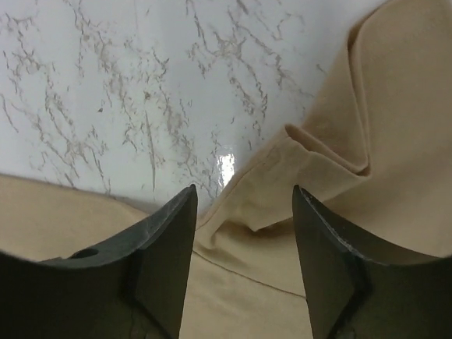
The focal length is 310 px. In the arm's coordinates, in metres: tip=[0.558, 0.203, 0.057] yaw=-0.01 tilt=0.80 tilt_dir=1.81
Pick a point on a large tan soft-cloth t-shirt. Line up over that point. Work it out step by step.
Large tan soft-cloth t-shirt: pixel (395, 143)
Spot straight below the gripper: (251, 188)
Error right in the image ≈ 0.075 m
Error up in the image ≈ 0.024 m
Image right, in the arm's axes = (cos(yaw), sin(yaw)) = (cos(-0.01), sin(-0.01)) = (1.000, -0.010)
Image up, in the arm's axes = (-sin(yaw), cos(yaw)) = (0.010, 1.000)
Move = error right × image right + error up × image up = 0.075 × (1.000, -0.010) + 0.024 × (0.010, 1.000) = (0.075, 0.023) m
Target = tip + move = (0.558, 0.203) + (0.075, 0.023) = (0.633, 0.226) m
Length of the move = √(0.075² + 0.023²) = 0.078 m
Lined up already (within 0.02 m)? 0.078 ≥ 0.02, so no
